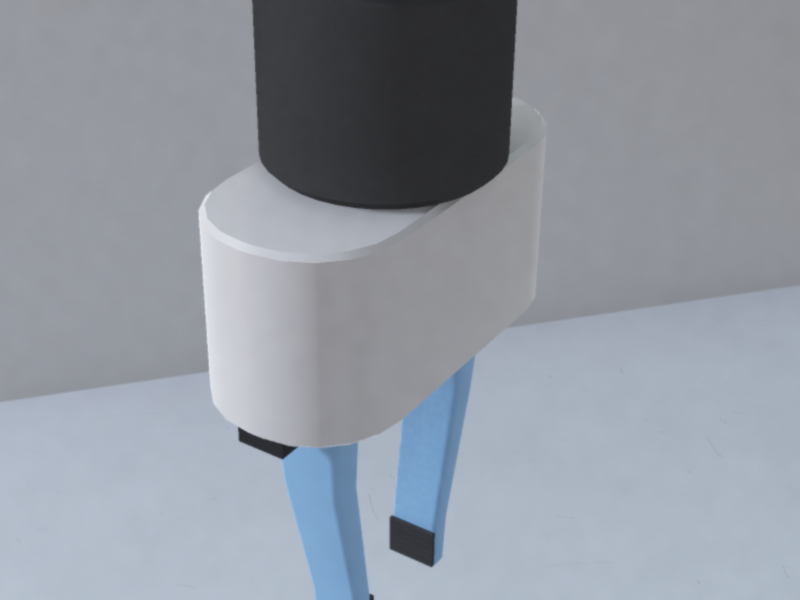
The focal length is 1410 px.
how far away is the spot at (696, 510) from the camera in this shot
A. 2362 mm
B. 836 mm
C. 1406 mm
B
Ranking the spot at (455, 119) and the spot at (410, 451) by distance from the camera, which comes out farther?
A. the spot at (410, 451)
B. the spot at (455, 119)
A
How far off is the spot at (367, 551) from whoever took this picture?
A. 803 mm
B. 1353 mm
A
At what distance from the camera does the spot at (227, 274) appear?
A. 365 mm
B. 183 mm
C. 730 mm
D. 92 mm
A
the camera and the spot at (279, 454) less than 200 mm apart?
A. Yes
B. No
B
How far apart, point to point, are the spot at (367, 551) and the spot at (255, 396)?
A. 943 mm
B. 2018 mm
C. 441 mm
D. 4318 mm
C
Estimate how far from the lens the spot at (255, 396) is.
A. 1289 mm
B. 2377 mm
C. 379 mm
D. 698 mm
C
